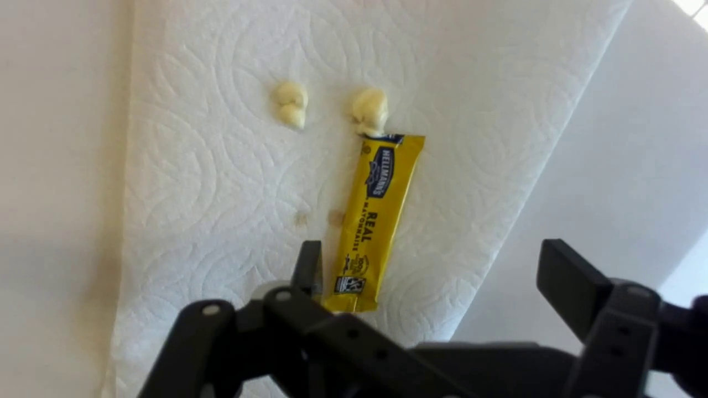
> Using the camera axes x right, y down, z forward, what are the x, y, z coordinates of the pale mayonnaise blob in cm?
(0.5, -3.5, 15.3)
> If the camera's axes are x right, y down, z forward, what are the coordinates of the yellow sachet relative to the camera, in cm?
(0.5, 1.4, 18.1)
